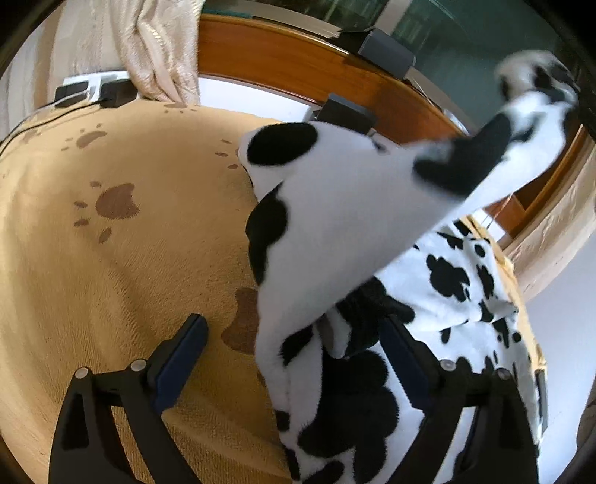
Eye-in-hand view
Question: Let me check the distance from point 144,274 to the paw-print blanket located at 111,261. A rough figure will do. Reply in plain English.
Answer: Around 1 inch, point to point.

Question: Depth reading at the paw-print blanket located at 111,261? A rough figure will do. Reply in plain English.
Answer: It's about 4 inches away.

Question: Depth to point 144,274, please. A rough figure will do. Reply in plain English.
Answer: 5 inches, roughly.

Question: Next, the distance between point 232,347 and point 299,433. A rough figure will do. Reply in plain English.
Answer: About 2 inches apart.

